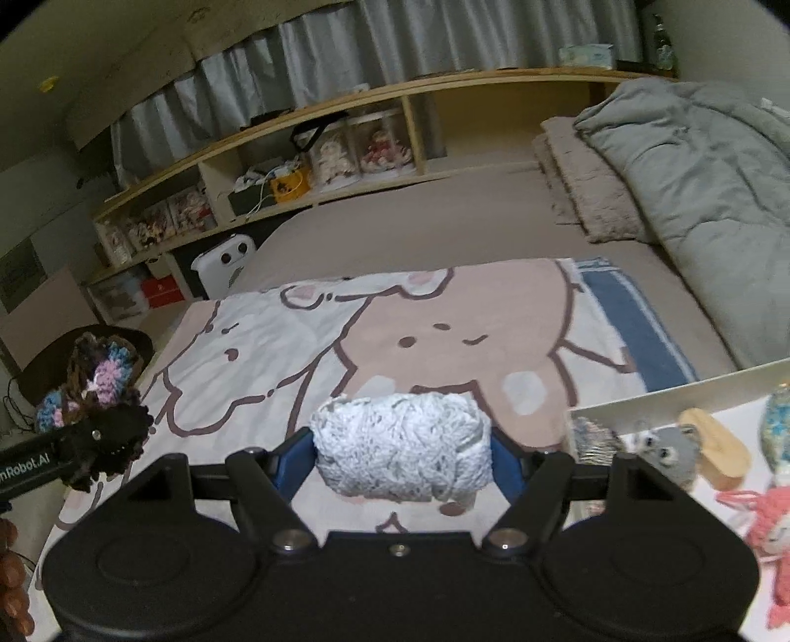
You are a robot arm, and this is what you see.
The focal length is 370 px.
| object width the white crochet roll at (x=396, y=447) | 0.038 m |
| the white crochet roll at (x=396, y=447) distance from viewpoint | 0.118 m |
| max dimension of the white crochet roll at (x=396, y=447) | 0.060 m |
